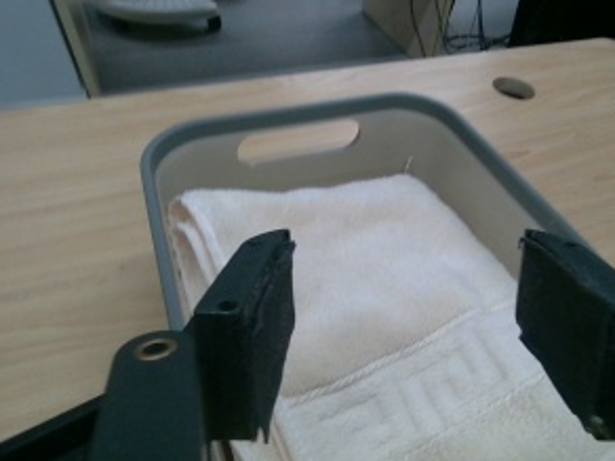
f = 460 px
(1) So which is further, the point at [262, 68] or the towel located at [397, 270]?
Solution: point at [262, 68]
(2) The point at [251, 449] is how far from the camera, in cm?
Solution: 17.3
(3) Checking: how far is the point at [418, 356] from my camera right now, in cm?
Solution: 20.9
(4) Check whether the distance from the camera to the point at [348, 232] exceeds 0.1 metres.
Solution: Yes.
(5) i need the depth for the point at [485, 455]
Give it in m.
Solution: 0.179
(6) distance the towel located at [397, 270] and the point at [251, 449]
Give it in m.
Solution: 0.112
